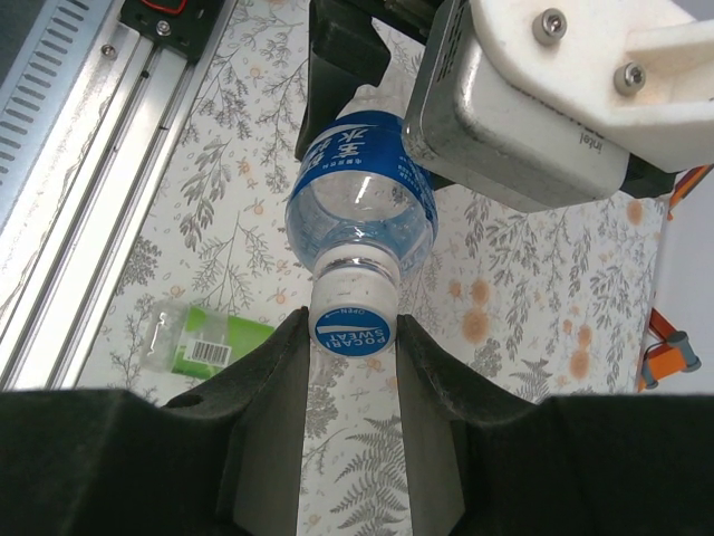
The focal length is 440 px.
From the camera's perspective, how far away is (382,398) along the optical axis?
0.474m

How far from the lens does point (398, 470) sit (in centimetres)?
47.8

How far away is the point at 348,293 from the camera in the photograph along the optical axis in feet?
0.447

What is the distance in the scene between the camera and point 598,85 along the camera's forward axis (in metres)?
0.079

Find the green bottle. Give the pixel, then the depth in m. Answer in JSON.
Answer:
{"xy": [216, 341], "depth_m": 0.348}

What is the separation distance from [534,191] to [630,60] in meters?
0.029

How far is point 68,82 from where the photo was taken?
0.362 meters

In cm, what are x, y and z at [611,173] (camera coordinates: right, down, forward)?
(4.9, -1.8, 8.5)

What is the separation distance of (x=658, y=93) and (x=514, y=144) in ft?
0.099

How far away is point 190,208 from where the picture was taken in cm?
39.9

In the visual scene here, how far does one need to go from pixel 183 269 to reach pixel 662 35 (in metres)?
0.381

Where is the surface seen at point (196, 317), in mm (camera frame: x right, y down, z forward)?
(-129, 41, 347)

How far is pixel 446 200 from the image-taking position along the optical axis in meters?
0.525

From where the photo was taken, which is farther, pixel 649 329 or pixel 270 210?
pixel 649 329

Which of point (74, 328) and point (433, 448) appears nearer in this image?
point (433, 448)

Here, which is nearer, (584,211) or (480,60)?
(480,60)

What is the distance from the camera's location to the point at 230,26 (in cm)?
42.3

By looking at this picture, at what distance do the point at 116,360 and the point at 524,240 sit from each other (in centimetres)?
48.5

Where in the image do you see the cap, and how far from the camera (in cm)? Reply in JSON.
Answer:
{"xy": [354, 322], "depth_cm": 13.7}
